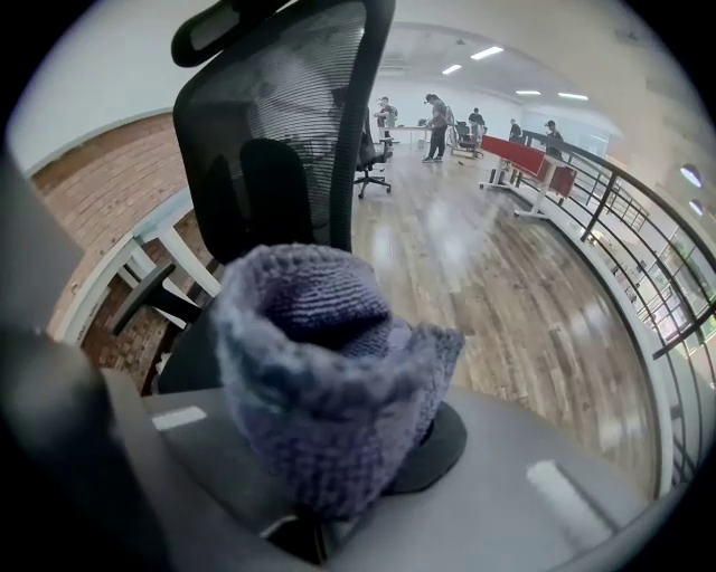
[request] Roughly how far is pixel (401, 307) from pixel (407, 187) in the actual scene?
[reply] Around 189.2 cm, point to point.
[request] Roughly how far is pixel (481, 313) from pixel (340, 179) in the actual scene?
[reply] Around 98.4 cm, point to point.
[request] Roughly how far is pixel (492, 297) from pixel (357, 248) in the actual scene?
[reply] Around 98.9 cm, point to point.
[request] Compared with pixel (357, 248), is pixel (481, 313) closer to the camera? Reply YES or NO.
[reply] YES
[request] pixel (340, 179) further from lens than pixel (407, 187)
Reply YES or NO.
[reply] NO
